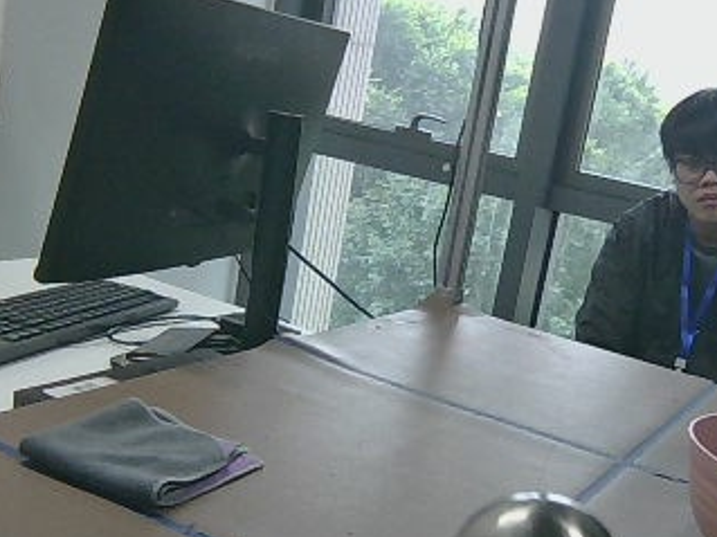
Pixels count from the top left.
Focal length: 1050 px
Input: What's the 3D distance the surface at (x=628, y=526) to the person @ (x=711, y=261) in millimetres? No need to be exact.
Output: 1285 mm.
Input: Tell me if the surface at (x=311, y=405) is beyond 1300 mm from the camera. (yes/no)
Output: No.
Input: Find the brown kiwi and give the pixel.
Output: Can't see any brown kiwi.
